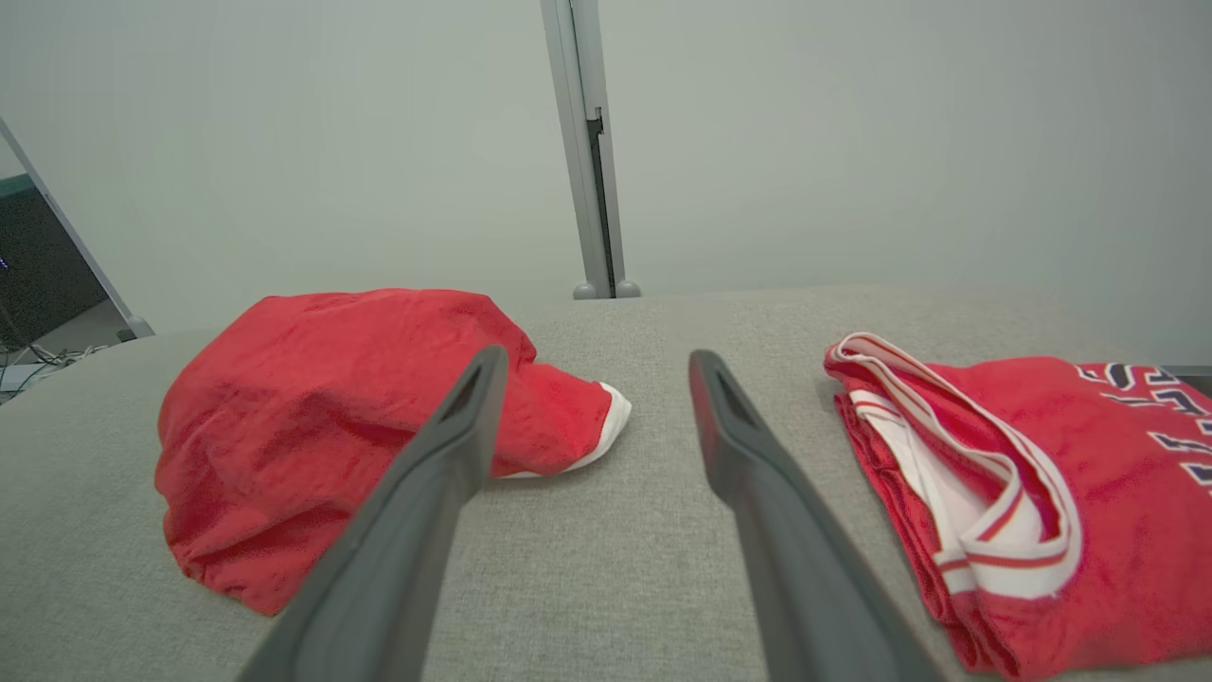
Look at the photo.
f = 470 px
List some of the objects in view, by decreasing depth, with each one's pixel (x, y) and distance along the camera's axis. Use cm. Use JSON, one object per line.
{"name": "red cloth", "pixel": [275, 436], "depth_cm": 19.7}
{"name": "red cloth", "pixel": [1051, 514], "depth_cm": 17.4}

